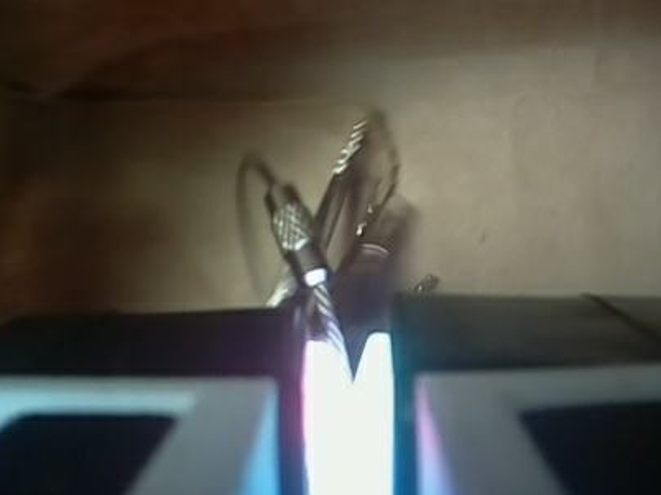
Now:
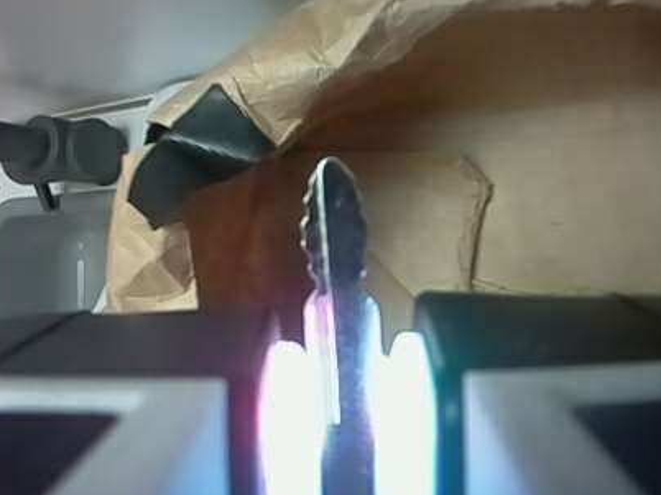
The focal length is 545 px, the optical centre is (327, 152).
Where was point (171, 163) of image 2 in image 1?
moved
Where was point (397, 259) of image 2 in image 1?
[234, 281]
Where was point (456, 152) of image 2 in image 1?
[344, 114]
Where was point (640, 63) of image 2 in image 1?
out of view
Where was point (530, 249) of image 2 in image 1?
[449, 279]
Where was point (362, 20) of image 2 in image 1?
out of view
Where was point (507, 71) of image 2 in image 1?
out of view
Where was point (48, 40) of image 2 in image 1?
out of view
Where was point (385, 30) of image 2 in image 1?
out of view
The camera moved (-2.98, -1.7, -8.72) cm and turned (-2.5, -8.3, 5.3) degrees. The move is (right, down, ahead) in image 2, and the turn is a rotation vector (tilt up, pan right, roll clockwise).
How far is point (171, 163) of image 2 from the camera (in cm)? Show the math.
Same point in image 1: it moved, so can't triangulate
Depth: about 14.0 cm
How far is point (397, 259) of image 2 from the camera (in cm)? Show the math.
Same point in image 1: (234, 281)
Lens distortion: small
Without the rotation = (234, 281) rotated by (2.5, 8.3, -5.3) degrees = (325, 259)
Shift in x = 325 - 397 = -72 px
Pixels from centre = 325 - 327 = -2 px
Depth = (focal length * move right - pixels from centre * move ahead) / shift = (545 * (-2.98) - (-2) * (-8.72)) / (-72) = (-1624.1 - 17.44) / (-72) = -1641.54 / (-72) = 22.8 cm
